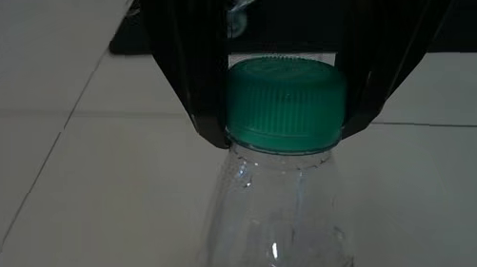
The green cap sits 8 centimetres from the camera.
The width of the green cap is 3 centimetres.
